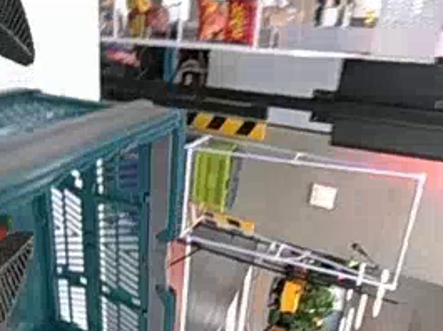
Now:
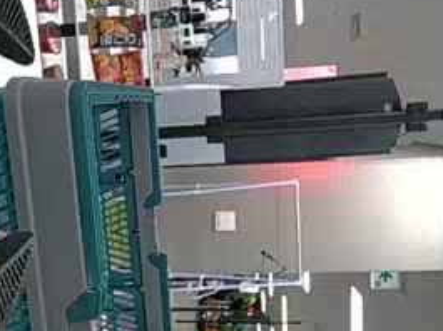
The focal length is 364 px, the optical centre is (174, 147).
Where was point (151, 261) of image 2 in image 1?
[158, 293]
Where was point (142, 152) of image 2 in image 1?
[161, 183]
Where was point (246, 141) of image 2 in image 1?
[363, 127]
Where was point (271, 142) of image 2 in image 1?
[393, 135]
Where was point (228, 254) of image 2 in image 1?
[317, 232]
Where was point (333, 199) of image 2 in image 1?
out of view
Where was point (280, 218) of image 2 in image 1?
[389, 210]
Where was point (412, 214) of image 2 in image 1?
out of view
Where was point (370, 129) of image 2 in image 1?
out of view
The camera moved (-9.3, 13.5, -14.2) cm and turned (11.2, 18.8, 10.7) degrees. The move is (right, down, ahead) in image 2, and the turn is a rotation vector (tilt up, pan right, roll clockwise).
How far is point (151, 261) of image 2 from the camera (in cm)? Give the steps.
Same point in image 1: (158, 293)
Lens distortion: small
Corrected for the turn = (158, 293) rotated by (-11.2, -18.8, -10.7) degrees = (64, 410)
Disparity in y = 410 - 261 = 149 px
Pixels from centre = 410 - 147 = 263 px
Depth = (focal length * move down - pixels from centre * move ahead) / disparity = (364 * 13.5 - 263 * (-14.2)) / 149 = (4914 - (-3734.6)) / 149 = 8648.6 / 149 = 58.0 cm
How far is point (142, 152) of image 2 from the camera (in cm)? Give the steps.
Same point in image 1: (161, 183)
Lens distortion: small
Corrected for the turn = (161, 183) rotated by (-11.2, -18.8, -10.7) degrees = (48, 277)
Disparity in y = 277 - 152 = 125 px
Pixels from centre = 277 - 147 = 130 px
Depth = (focal length * move down - pixels from centre * move ahead) / disparity = (364 * 13.5 - 130 * (-14.2)) / 125 = (4914 - (-1846)) / 125 = 6760 / 125 = 54.1 cm
